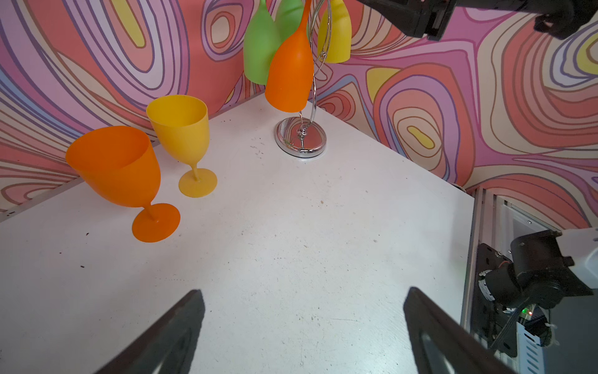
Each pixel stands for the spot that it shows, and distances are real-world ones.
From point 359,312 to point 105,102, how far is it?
602 mm

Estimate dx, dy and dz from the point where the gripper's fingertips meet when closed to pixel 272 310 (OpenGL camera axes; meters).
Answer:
(-0.045, -0.138, -0.238)

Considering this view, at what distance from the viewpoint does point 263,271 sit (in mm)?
366

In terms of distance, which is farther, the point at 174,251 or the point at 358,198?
the point at 358,198

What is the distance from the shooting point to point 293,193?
0.482m

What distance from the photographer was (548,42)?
0.406 metres

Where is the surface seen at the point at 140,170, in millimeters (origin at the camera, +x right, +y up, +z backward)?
(-203, 15, -264)

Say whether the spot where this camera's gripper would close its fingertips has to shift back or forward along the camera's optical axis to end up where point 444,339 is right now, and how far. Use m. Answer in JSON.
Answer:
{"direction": "back", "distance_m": 0.025}

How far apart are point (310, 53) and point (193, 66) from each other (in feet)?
1.120

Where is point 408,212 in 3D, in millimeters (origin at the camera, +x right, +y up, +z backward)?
(261, -65, -507)

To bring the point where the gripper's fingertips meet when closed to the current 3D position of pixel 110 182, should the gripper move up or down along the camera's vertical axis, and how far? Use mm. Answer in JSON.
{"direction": "up", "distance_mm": 52}

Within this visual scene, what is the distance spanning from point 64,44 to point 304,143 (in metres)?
0.465

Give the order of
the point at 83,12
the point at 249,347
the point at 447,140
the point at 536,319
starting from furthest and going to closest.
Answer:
the point at 447,140 → the point at 536,319 → the point at 83,12 → the point at 249,347

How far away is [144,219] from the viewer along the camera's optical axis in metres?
0.381

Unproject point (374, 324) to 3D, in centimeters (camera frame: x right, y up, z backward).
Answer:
(12.2, -21.8, -34.7)

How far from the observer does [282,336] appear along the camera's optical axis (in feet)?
1.033

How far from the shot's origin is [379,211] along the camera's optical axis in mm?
493

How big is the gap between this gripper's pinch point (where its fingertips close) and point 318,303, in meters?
0.292

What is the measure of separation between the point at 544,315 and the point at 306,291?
1.550 feet

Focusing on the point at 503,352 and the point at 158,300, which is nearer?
the point at 158,300

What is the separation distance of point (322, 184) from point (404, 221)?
207mm

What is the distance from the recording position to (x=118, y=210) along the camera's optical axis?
0.385m

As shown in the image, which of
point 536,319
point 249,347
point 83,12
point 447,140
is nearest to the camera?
point 249,347

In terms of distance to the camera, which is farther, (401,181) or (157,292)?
(401,181)

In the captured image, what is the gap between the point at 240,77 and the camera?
65.3 cm

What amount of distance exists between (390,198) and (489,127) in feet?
0.999

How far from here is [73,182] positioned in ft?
1.366
